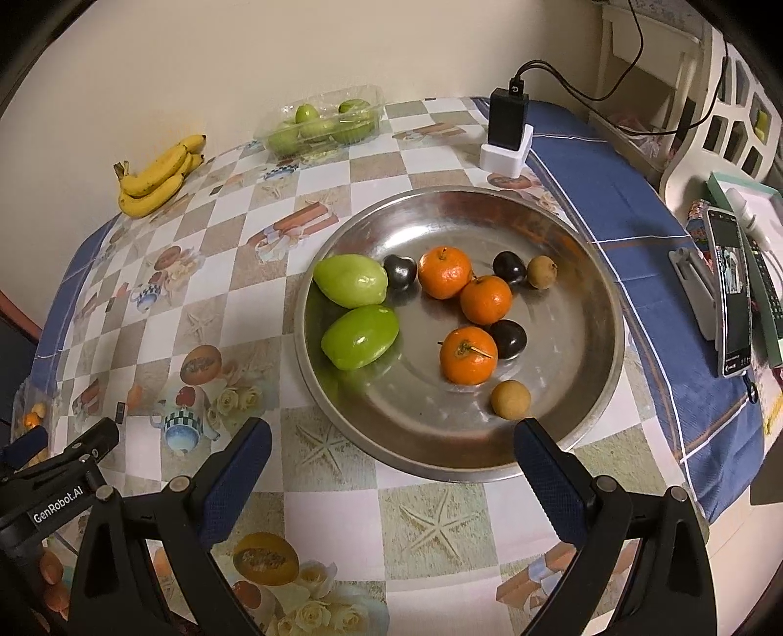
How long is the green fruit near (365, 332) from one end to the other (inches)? Around 2.1 inches.
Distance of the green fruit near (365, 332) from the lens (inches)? Around 7.5 inches.
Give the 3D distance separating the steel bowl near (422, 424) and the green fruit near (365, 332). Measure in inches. Around 2.7 inches.
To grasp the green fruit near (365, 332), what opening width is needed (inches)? Around 1.4 inches.
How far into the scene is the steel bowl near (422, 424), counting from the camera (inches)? Around 7.3 inches.
